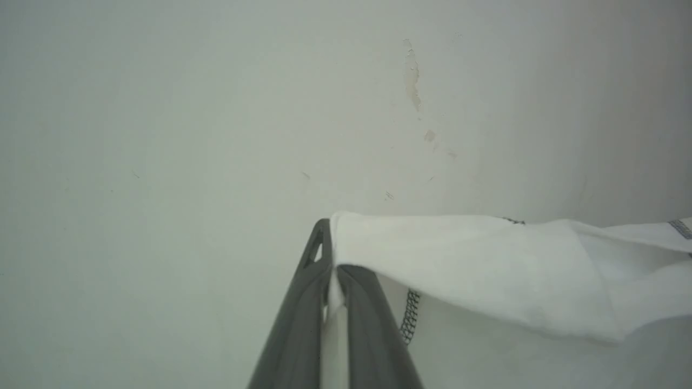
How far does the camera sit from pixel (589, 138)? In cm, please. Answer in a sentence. Looking through the camera, pixel (589, 138) is about 40.2 centimetres away.
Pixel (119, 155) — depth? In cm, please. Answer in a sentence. The depth of pixel (119, 155) is 30.7 centimetres.
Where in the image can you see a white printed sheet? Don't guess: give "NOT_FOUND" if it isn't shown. NOT_FOUND
